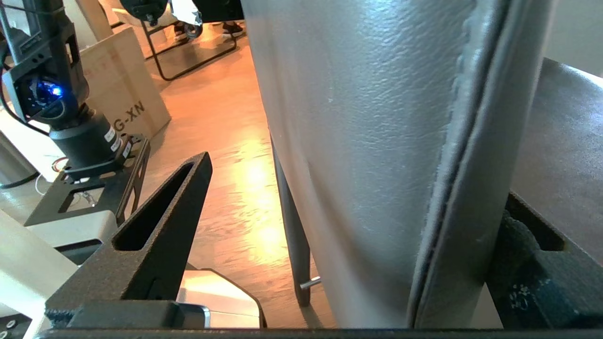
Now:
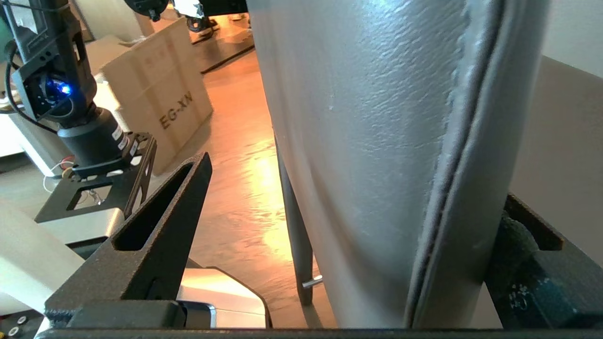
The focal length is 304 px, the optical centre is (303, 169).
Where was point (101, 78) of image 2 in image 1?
hidden
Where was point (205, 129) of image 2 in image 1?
[159, 139]
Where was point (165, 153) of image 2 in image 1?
hidden
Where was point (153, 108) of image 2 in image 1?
hidden
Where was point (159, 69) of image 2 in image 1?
[101, 80]
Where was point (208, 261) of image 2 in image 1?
hidden
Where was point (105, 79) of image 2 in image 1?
hidden
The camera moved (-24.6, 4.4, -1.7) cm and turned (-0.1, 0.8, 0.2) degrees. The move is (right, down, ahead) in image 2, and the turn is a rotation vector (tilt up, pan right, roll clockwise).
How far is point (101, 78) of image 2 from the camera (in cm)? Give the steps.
In image 1: hidden, so can't triangulate
Depth by eye: about 97.8 cm
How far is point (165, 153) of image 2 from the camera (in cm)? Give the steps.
In image 1: hidden, so can't triangulate
Depth by eye: about 130.3 cm
